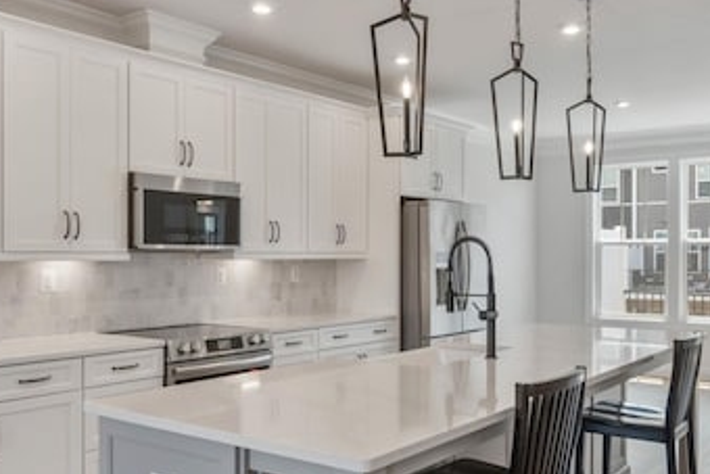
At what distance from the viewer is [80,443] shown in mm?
3452

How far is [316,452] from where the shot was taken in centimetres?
166

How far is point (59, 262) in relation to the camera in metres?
3.98

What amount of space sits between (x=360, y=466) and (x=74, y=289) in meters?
2.97

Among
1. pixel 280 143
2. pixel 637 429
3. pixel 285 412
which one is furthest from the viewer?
pixel 280 143

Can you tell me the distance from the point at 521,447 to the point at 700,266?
253 inches

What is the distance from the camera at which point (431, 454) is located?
1859 mm

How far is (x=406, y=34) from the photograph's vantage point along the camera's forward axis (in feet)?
14.8

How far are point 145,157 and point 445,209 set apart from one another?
2401mm

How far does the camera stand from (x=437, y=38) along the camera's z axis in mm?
4585

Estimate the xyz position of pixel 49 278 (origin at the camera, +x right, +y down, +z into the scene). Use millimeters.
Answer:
(-1616, 229, 4018)

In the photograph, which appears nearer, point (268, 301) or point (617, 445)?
point (617, 445)

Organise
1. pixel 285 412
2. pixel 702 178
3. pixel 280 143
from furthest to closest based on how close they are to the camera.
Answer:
pixel 702 178, pixel 280 143, pixel 285 412

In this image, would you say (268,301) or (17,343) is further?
(268,301)

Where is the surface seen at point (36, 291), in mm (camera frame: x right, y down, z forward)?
(-1659, 291, 3961)

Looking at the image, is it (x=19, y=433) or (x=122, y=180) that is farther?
(x=122, y=180)

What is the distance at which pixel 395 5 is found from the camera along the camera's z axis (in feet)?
13.2

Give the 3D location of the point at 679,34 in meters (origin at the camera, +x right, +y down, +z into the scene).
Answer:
(1.98, -1.23, 4.42)

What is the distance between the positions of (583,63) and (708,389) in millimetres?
3659

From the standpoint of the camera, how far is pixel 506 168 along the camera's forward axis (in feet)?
25.3

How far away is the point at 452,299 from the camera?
553 cm

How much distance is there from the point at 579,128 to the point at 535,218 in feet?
4.42

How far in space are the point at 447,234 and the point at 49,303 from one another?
9.47ft
